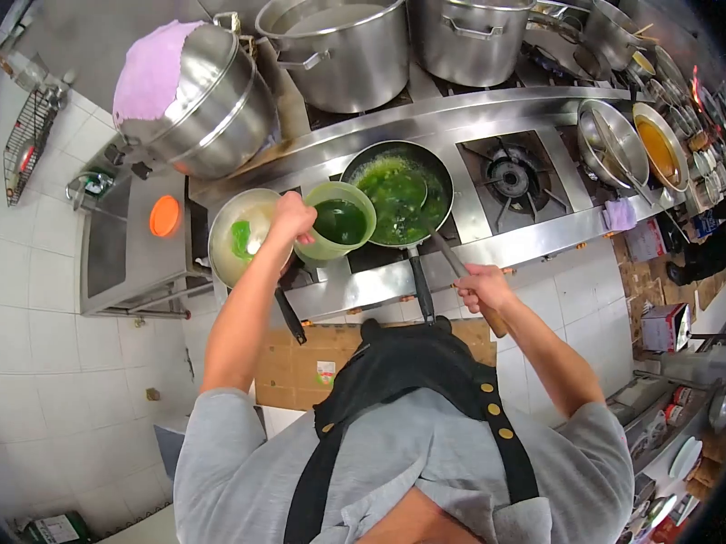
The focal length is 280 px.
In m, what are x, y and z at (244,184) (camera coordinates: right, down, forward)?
(-0.406, -0.303, 0.872)

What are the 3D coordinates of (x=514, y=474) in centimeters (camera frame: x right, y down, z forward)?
(12.8, 16.6, 16.0)

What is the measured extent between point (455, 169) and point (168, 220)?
924mm

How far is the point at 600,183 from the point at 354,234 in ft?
2.714

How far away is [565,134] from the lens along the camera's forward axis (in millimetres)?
679

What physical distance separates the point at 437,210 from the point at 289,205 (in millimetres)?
402

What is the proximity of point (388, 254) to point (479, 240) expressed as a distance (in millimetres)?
247

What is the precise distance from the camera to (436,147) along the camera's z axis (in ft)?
2.479

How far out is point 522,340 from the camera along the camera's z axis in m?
0.381

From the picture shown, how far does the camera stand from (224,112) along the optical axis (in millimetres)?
547

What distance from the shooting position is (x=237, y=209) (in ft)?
2.484

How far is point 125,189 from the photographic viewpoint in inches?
33.61

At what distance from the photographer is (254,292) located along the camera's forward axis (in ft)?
1.200

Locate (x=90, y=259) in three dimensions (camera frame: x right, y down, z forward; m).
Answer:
(-1.246, -0.049, 0.834)

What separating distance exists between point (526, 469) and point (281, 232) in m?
0.418

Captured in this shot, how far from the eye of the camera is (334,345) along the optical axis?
1.479 m

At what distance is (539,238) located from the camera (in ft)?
2.246

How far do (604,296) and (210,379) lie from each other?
1.931m
